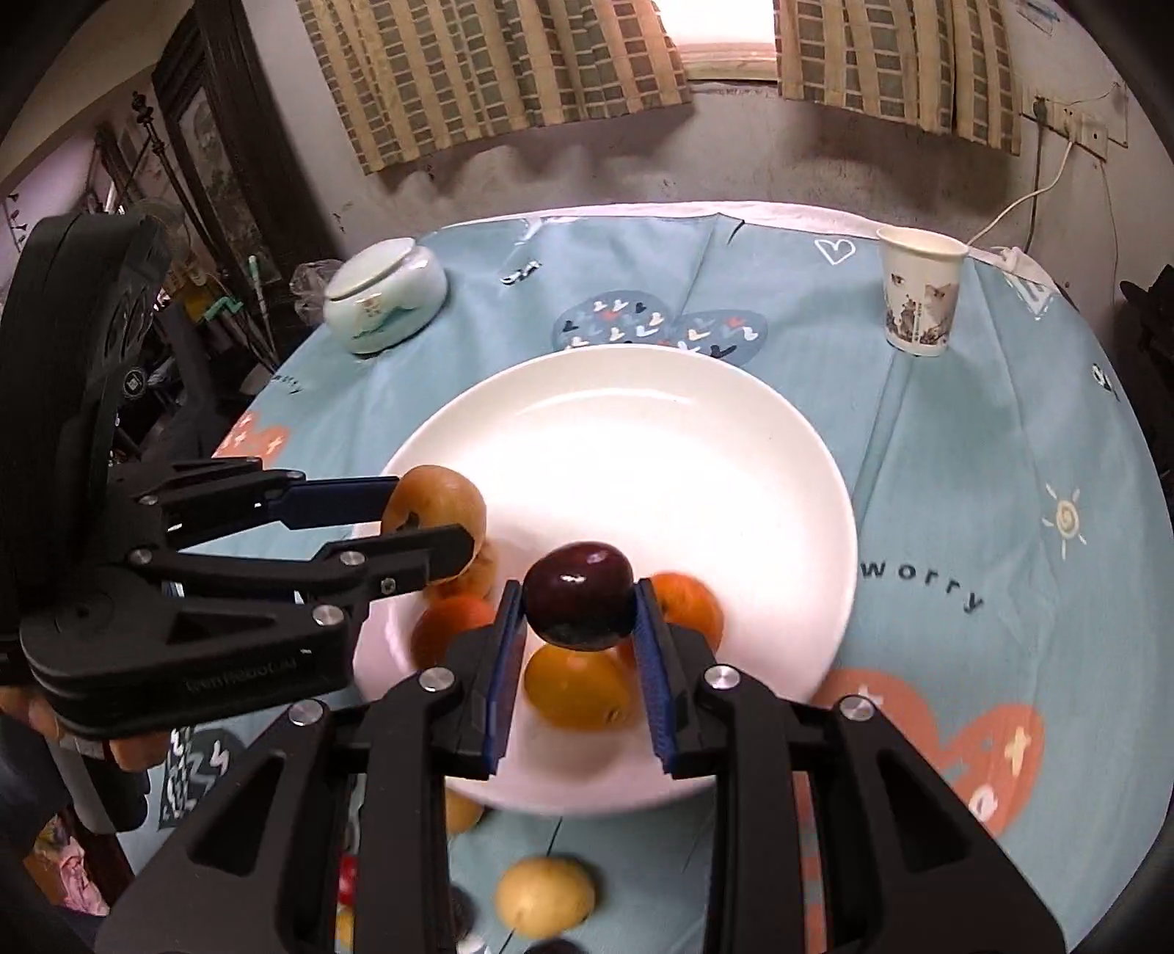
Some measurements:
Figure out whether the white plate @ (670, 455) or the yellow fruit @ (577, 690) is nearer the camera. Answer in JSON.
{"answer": "yellow fruit"}
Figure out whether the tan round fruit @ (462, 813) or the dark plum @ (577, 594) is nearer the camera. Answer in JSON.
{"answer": "dark plum"}
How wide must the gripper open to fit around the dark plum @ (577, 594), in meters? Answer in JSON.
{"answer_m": 0.027}
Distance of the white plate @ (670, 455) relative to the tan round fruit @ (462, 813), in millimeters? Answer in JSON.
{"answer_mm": 206}
